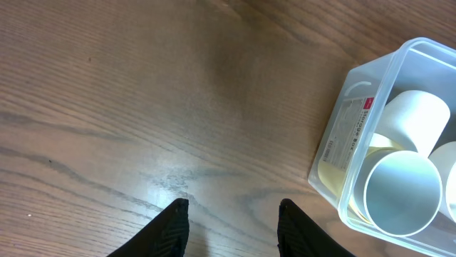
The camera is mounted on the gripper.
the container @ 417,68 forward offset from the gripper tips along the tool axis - 6.5 inches
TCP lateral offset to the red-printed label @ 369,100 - 5.3 inches right
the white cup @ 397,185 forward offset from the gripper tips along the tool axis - 4.1 inches
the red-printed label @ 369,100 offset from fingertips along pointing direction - 5.5 inches
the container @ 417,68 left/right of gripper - Right
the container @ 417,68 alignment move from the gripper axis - 7.5 inches right, then 1.1 inches up
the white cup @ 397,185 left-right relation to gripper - Right
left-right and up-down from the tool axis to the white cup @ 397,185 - 6.4 inches right, then 2.8 inches down
